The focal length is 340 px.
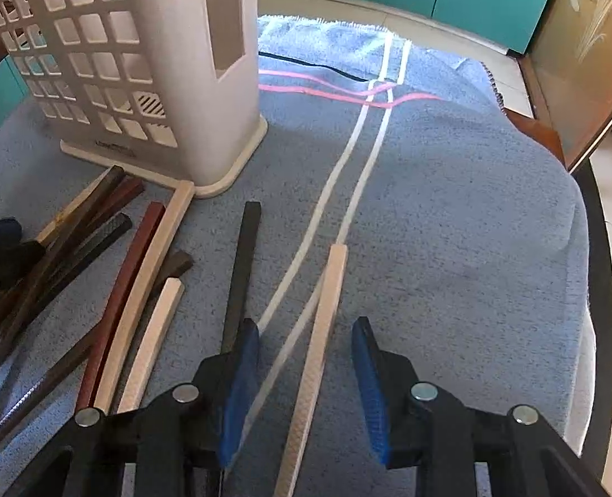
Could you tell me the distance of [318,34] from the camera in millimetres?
201

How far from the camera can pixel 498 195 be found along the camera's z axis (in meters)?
0.154

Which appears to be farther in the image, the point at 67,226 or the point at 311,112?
the point at 311,112

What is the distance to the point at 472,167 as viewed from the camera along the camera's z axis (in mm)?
161

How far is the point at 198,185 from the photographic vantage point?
15.7 cm

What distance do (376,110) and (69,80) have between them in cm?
16.2

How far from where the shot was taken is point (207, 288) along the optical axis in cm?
13.8

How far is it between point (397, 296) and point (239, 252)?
0.221ft

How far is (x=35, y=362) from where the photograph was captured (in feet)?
0.379

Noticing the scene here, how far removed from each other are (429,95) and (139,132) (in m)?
0.162

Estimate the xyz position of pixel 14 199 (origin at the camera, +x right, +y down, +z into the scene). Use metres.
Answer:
(-0.181, -0.029, 0.154)

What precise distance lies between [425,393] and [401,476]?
2.12 inches

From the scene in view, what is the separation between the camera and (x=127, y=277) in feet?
0.433

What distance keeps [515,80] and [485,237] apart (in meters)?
1.308

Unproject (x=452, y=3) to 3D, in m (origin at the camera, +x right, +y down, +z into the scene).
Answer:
(0.581, -0.973, 1.014)

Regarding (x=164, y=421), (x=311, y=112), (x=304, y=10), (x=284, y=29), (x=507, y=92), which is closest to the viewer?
(x=164, y=421)

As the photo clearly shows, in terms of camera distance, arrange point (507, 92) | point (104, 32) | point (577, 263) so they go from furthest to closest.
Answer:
point (507, 92)
point (577, 263)
point (104, 32)

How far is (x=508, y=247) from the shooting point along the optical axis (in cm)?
14.2

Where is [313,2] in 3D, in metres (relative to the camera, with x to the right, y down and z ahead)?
(0.031, -1.032, 1.169)

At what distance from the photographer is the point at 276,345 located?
127mm

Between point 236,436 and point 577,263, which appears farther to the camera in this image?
point 577,263

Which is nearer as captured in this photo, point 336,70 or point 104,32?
point 104,32
